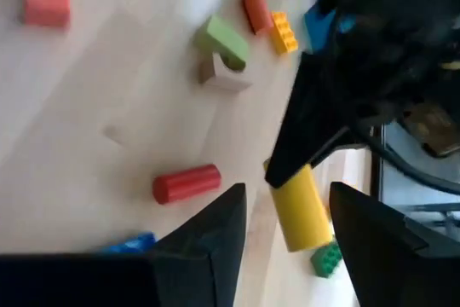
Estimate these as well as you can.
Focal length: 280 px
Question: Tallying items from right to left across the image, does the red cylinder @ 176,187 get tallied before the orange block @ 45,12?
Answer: Yes.

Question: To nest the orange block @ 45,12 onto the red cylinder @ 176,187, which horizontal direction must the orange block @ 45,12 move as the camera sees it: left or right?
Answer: Right.

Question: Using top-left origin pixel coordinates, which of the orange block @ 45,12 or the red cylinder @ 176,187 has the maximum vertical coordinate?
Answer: The red cylinder.

